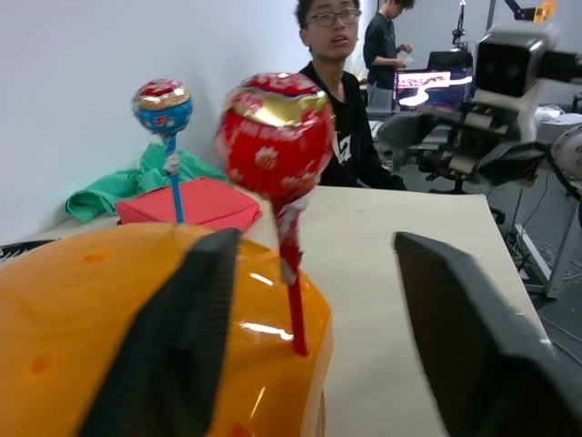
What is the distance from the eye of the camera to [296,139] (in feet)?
0.332

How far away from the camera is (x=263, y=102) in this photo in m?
0.105

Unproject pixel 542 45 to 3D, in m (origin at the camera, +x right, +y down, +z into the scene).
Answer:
(0.174, -0.119, 0.242)

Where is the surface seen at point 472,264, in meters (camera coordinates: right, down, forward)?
(0.040, 0.010, 0.077)

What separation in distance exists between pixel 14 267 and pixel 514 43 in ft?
1.019

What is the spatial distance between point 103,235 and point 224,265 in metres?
0.080

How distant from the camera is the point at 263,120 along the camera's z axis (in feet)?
0.333

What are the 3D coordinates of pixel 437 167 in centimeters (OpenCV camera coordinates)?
(11.7, -4.1, 28.2)

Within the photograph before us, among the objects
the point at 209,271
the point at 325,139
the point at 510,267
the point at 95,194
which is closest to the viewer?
the point at 209,271

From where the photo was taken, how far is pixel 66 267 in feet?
0.386

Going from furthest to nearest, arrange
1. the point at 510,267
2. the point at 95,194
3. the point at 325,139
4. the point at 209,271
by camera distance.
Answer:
the point at 95,194 > the point at 510,267 > the point at 325,139 > the point at 209,271

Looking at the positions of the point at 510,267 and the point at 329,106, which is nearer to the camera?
the point at 329,106

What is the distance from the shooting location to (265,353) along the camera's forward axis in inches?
4.97

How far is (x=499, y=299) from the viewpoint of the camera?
0.068 m

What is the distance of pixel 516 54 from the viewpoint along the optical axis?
0.245 m

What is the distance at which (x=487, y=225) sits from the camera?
0.614 metres

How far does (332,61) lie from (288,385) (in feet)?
3.159

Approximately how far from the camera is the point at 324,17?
2.991 feet

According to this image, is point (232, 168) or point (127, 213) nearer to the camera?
point (232, 168)

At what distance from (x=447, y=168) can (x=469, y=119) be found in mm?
41

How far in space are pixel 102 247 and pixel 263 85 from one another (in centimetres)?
8.2

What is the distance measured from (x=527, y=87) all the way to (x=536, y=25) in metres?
0.042

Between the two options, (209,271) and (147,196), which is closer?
(209,271)
